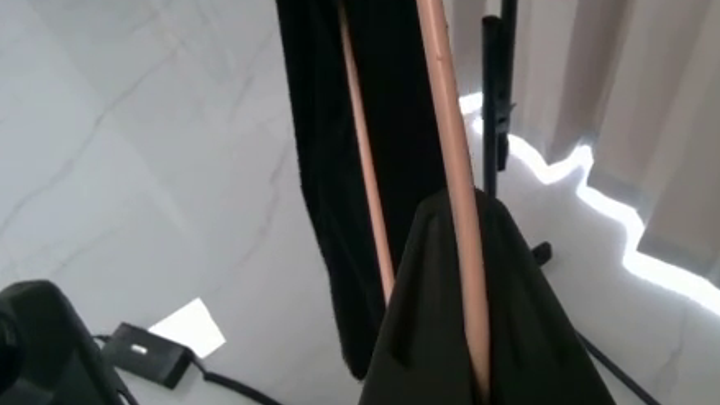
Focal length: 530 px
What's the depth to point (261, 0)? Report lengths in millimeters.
2055 millimeters
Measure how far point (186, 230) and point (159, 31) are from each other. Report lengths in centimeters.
96.6 centimeters
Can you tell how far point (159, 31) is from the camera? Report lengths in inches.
83.3 inches
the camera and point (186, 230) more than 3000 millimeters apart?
nope
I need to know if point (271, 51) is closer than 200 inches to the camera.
yep
